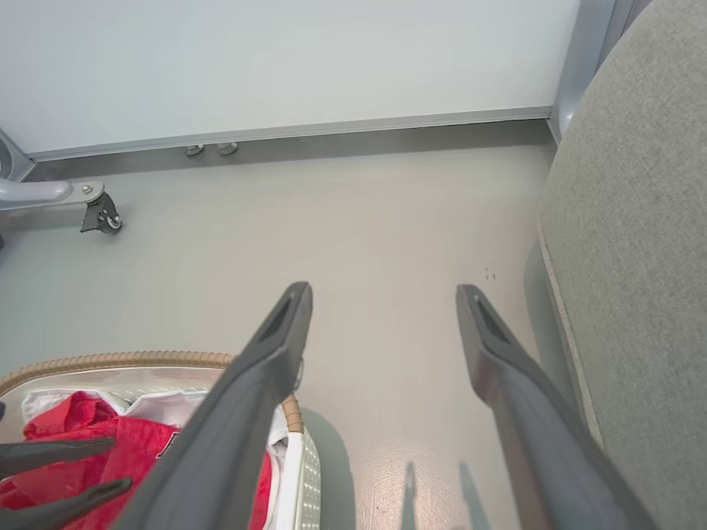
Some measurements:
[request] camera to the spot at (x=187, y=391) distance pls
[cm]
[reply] 32.4
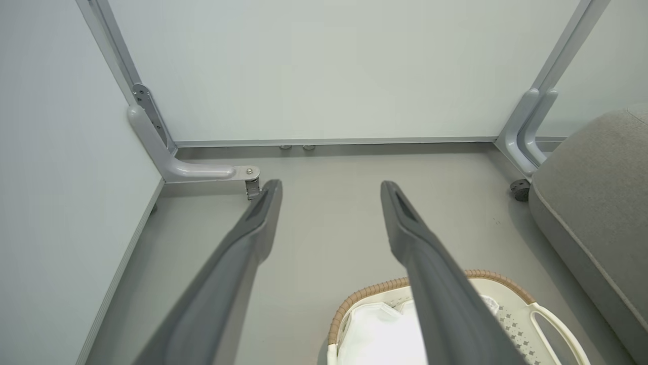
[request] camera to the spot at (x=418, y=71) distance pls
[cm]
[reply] 57.4
